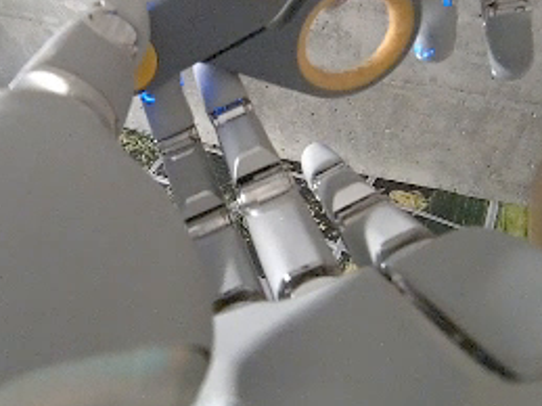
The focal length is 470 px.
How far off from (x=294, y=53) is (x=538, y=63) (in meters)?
0.785

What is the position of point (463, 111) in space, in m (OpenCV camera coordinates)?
(0.319, -0.146, 0.885)

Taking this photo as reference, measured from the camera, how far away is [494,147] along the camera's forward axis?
907mm

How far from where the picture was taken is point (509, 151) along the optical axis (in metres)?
0.901

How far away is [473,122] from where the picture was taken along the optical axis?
89.1 centimetres

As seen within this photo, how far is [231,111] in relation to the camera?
0.138m

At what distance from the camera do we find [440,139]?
92.8cm

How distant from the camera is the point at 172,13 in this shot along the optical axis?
12.6 centimetres

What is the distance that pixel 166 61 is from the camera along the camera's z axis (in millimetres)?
131

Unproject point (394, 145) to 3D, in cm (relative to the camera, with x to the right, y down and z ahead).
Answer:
(22.6, -10.4, 96.4)

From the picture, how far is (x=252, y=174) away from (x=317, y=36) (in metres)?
0.812

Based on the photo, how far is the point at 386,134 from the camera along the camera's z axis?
0.956m

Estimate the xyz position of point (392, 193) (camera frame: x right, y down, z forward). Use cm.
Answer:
(21.3, -1.7, 92.7)

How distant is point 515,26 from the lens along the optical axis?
22.9cm
